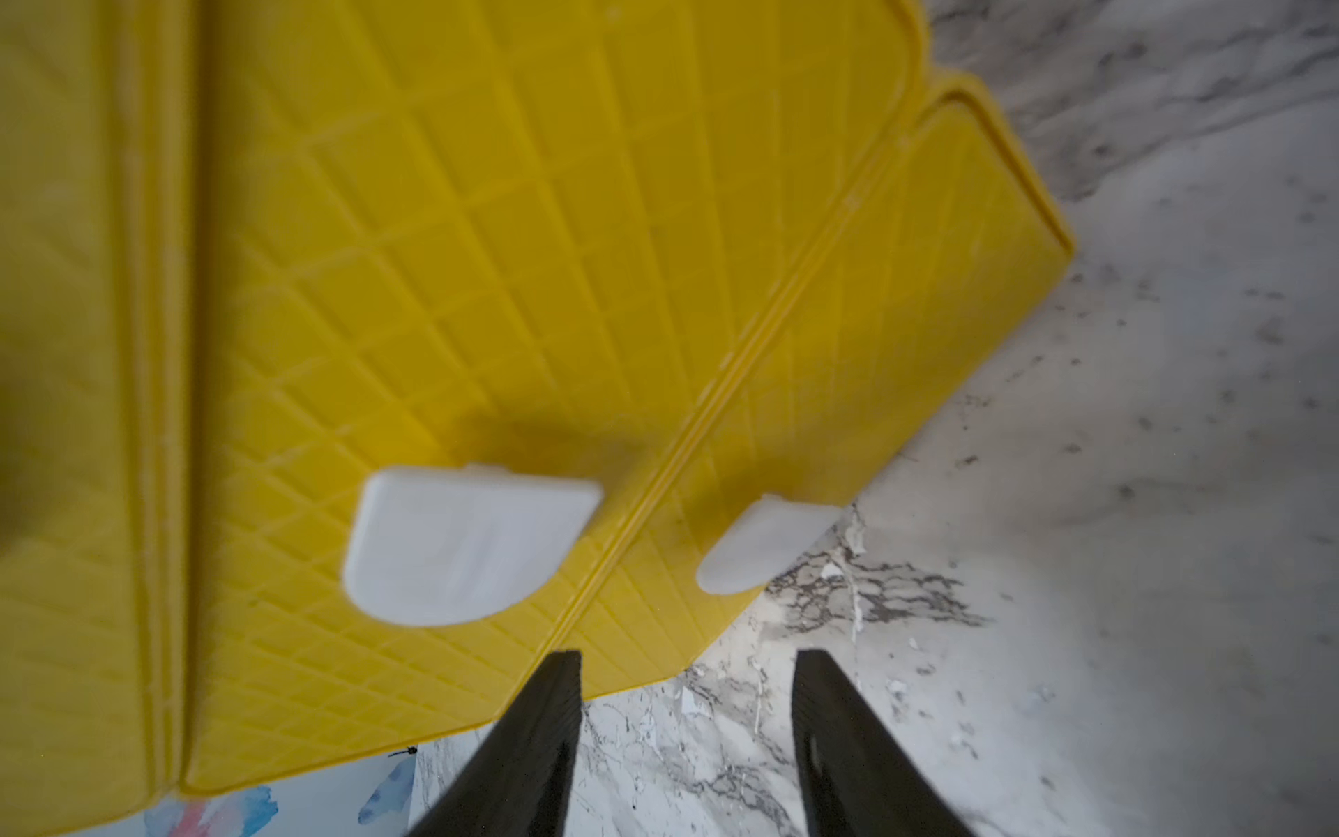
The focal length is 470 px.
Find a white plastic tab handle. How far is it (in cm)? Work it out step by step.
Location: (462, 538)
Opposite edges: (352, 533), (562, 562)
Apparent size = sqrt((562 - 352)**2 + (562 - 533)**2) = 212 px
Actual size ~ 3.4 cm
Distance from the camera = focal length * actual size / apparent size = 470 * 3.4 / 212 = 7.5 cm
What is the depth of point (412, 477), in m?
0.062
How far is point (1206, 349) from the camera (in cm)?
9.4
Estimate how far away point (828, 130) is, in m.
0.062
